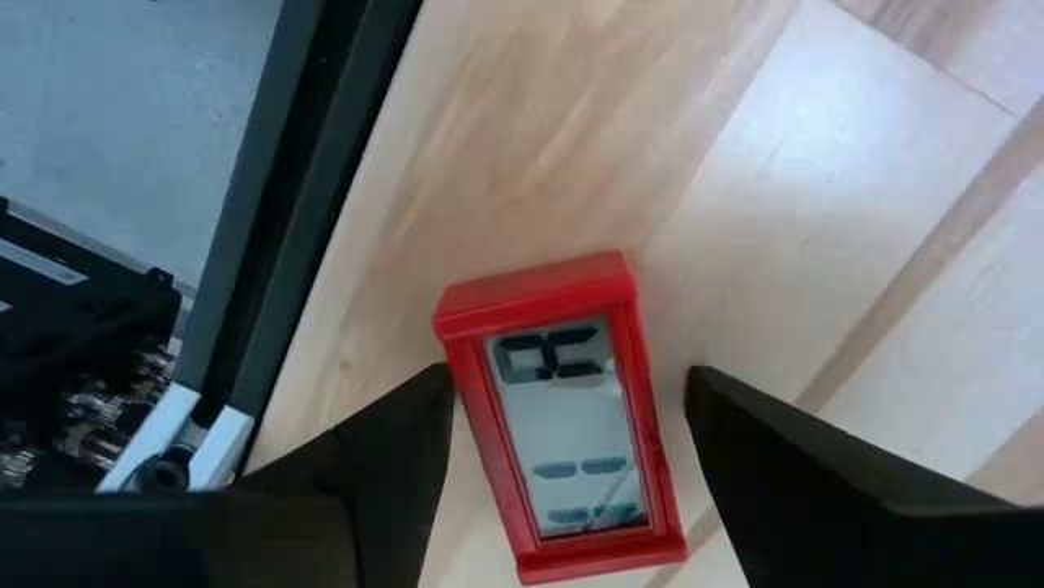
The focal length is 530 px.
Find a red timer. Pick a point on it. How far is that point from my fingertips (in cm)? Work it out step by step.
Where the fingertips would meet: at (573, 387), depth ≈ 10.9 cm
Red timer: at (561, 415), depth ≈ 9.0 cm
Forward = object depth - fingertip depth = 9.0 - 10.9 = -1.9 cm
Right of the fingertips ≈ -0.4 cm
Down from the fingertips ≈ 0.2 cm
Total distance = √(forward² + right² + down²) = √((-1.9)² + (-0.4)² + 0.2²) = 2.0 cm
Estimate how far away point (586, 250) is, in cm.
9.0
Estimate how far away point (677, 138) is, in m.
0.083
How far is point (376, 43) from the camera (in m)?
0.079
